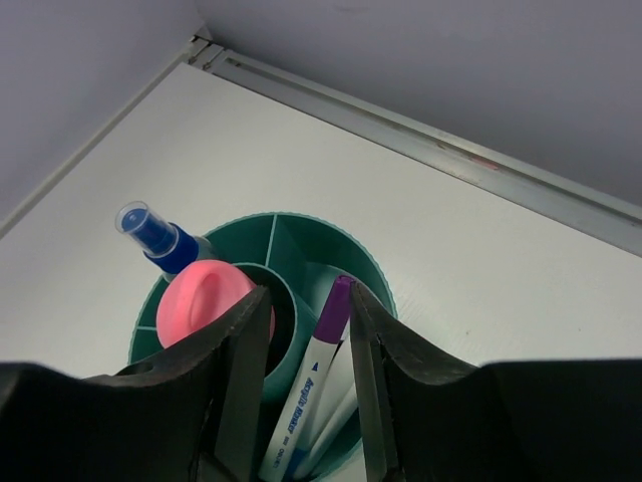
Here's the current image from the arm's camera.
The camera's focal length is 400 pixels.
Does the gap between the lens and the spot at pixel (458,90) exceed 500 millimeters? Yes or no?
no
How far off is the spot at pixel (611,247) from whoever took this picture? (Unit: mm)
274 millimeters.
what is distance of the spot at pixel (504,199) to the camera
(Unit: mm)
Around 310 millimeters.
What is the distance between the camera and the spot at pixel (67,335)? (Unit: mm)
The camera is 343 millimeters from the spot at pixel (67,335).
